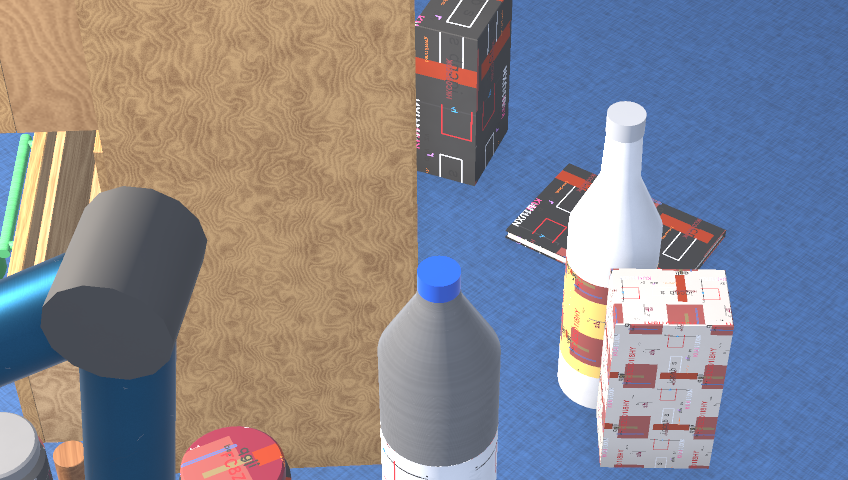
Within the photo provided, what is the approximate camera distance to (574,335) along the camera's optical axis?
4.560ft

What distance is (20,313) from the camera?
0.651 metres

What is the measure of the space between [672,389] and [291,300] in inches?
12.43

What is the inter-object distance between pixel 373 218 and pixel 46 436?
0.384 meters

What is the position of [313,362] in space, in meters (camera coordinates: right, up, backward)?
(-0.087, -0.097, -1.301)

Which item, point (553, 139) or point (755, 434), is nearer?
point (755, 434)

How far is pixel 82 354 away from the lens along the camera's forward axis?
654mm

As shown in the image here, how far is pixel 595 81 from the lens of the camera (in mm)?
1771

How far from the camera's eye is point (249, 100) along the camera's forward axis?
1117 mm

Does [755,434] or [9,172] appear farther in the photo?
[9,172]

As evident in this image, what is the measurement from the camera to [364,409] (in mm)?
1343

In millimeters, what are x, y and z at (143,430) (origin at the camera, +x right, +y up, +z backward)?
(-119, -81, -701)

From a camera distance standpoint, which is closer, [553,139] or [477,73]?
[477,73]

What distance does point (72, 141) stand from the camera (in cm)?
152.9

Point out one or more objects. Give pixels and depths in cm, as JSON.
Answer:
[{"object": "cylinder", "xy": [69, 461], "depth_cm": 135.6}]

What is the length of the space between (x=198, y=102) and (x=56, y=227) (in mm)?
369

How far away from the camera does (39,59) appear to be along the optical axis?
43.98 inches

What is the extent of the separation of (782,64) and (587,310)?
0.560 metres
